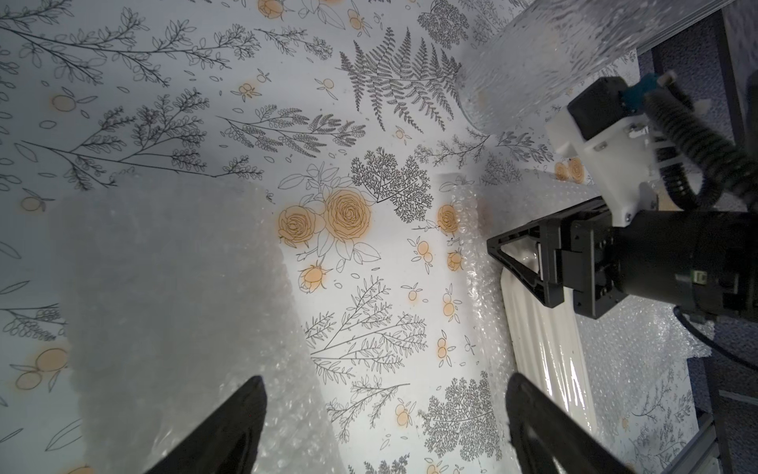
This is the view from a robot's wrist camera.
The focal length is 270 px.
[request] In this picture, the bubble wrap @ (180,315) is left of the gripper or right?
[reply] That's left.
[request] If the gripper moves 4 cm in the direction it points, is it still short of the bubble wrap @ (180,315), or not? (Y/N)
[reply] N
